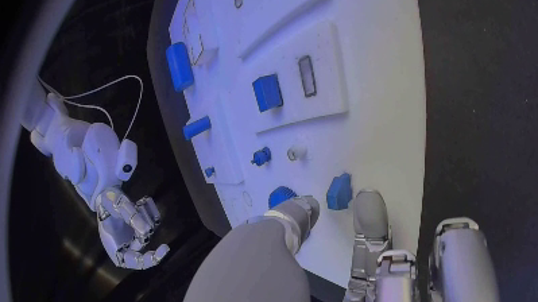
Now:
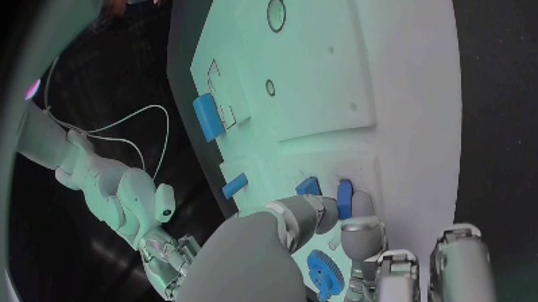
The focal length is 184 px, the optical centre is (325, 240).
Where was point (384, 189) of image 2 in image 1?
[348, 60]
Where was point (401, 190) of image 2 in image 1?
[366, 55]
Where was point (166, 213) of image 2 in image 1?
[126, 169]
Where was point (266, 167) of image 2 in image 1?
[229, 99]
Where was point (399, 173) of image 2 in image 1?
[363, 36]
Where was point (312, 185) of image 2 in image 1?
[271, 79]
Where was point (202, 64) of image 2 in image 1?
[180, 15]
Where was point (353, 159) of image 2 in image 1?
[314, 34]
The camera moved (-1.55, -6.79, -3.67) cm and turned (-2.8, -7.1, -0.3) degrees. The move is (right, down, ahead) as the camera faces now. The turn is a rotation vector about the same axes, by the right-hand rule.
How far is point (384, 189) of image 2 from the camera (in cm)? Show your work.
Same point in image 1: (348, 60)
Lens distortion: too large to triangulate
Estimated depth ≈ 12.5 cm
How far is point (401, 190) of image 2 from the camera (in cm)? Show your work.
Same point in image 1: (366, 55)
Lens distortion: too large to triangulate
Estimated depth ≈ 11.8 cm
